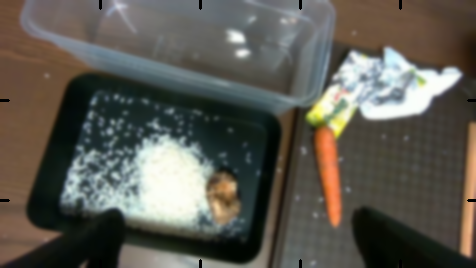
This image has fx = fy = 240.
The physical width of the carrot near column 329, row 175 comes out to 2.4 centimeters.
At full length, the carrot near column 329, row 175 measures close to 13.4 centimeters.
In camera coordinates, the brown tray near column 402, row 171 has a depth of 35.3 centimeters.
